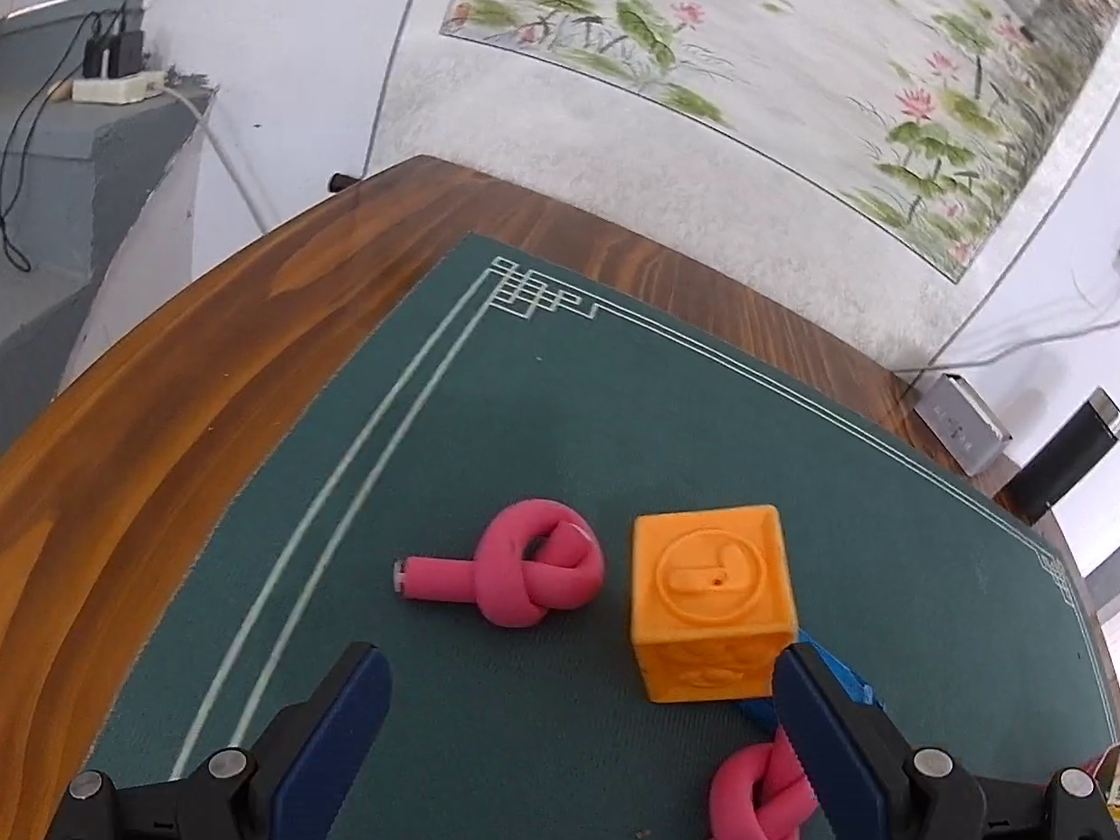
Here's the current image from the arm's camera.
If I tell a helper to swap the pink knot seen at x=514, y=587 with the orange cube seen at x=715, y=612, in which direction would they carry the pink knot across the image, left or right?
right
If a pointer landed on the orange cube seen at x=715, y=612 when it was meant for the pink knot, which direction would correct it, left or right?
left
